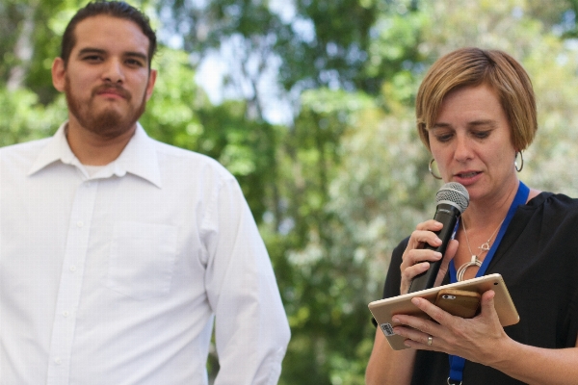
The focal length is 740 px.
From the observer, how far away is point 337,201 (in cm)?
1399

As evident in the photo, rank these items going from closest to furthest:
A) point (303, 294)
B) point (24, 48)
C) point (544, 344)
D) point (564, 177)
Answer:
point (544, 344) < point (564, 177) < point (24, 48) < point (303, 294)

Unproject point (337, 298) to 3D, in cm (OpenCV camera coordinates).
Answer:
(108, 236, 1648)

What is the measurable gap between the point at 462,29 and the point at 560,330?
454 inches

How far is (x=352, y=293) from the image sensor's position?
1465cm

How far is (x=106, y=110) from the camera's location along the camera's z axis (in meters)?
3.13

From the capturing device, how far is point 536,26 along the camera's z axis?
13.0m

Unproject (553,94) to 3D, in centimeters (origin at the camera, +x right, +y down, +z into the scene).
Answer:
(431, -159, 1212)

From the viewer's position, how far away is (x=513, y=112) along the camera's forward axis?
2359mm

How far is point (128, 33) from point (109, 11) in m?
0.15

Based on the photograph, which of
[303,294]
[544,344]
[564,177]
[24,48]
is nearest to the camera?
[544,344]

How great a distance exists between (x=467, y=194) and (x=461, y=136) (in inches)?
7.4

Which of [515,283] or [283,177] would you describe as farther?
[283,177]

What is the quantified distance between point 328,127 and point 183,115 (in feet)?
19.5

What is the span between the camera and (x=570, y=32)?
1661 centimetres

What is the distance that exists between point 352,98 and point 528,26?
3.91 metres

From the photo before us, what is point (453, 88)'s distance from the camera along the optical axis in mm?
2406

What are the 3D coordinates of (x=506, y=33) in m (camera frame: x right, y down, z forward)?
(3.77, -2.76, 12.91)

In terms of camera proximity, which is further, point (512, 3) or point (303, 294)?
point (303, 294)

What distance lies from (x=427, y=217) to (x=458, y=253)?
10.6 m

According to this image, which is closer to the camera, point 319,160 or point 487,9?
point 487,9

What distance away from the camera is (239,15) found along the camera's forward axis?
17.1 metres

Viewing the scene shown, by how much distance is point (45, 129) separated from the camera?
40.5ft
